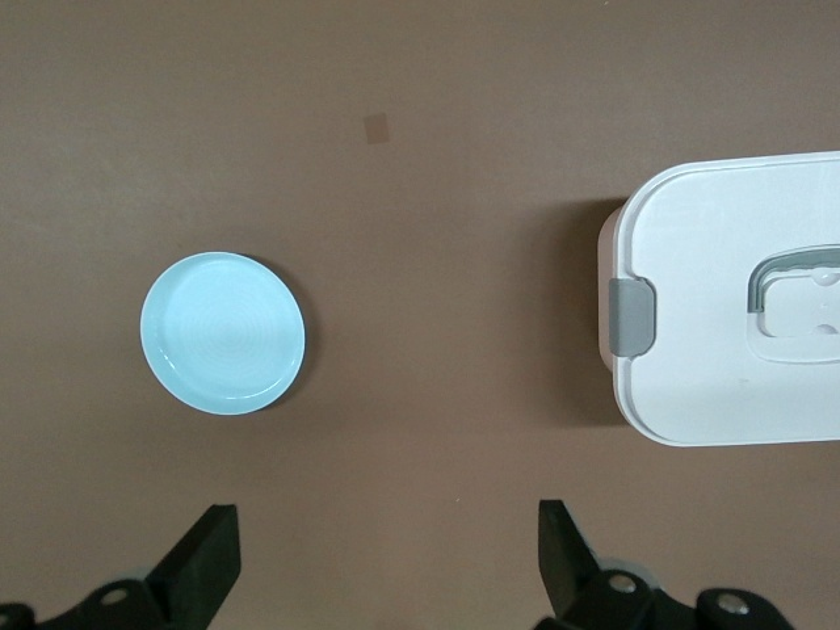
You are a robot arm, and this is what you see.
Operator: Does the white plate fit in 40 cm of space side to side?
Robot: Yes
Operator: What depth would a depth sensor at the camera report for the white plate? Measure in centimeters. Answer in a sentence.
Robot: The distance from the camera to the white plate is 58.1 cm.
